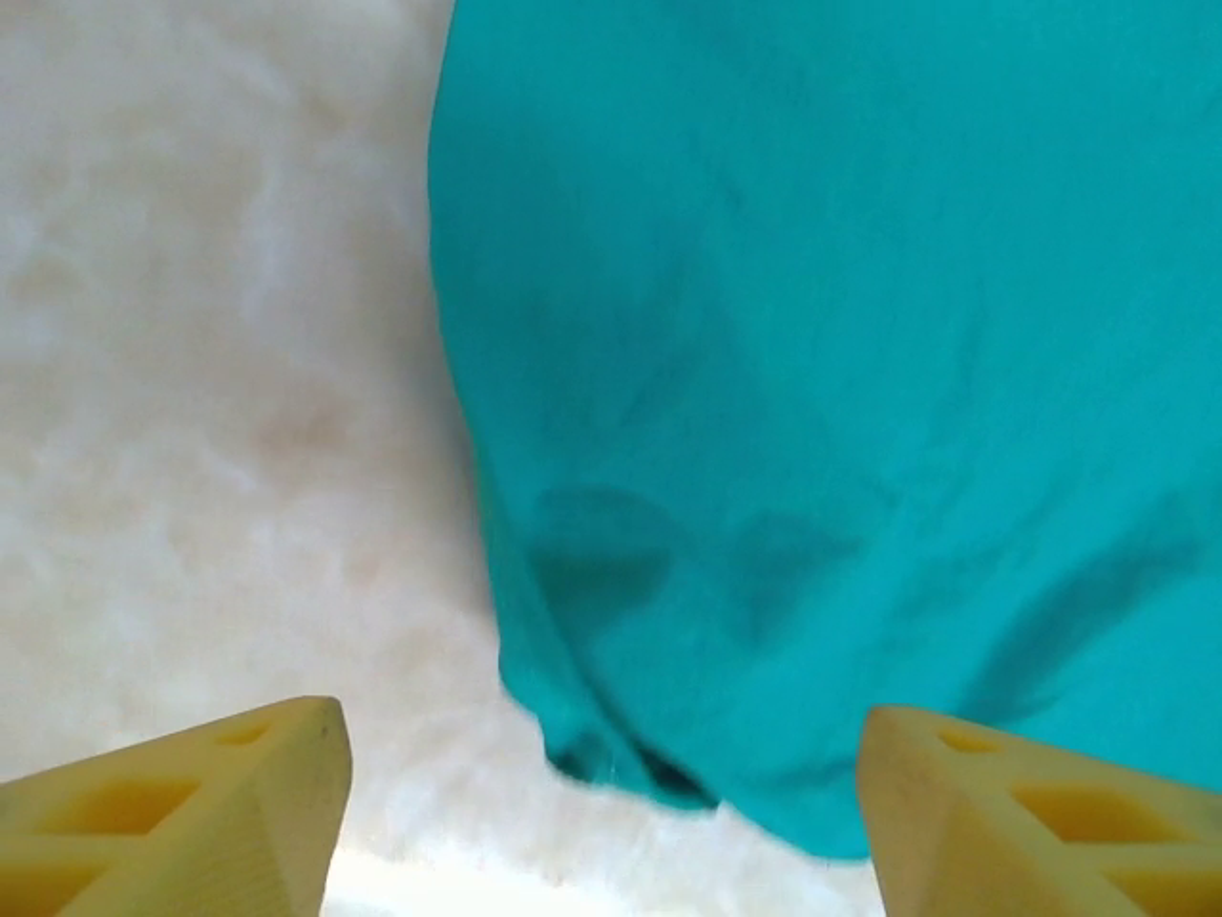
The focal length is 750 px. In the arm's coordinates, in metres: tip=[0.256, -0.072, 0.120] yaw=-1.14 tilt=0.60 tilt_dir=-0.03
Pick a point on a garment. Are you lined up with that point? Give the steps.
Garment: pixel (829, 295)
Where the gripper would land, going straight down: (485, 624)
Error right in the image ≈ 0.099 m
Error up in the image ≈ 0.093 m
Image right, in the arm's axes = (cos(yaw), sin(yaw)) = (cos(-1.14), sin(-1.14)) = (0.418, -0.909)
Image up, in the arm's axes = (-sin(yaw), cos(yaw)) = (0.909, 0.418)
Move = error right · image right + error up · image up = 0.099 · (0.418, -0.909) + 0.093 · (0.909, 0.418) = (0.126, -0.051) m
Goal = tip + move = (0.256, -0.072) + (0.126, -0.051) = (0.382, -0.123) m
Distance to move = √(0.126² + (-0.051)²) = 0.136 m
Lined up (within 0.02 m)? 0.136 ≥ 0.02, so no
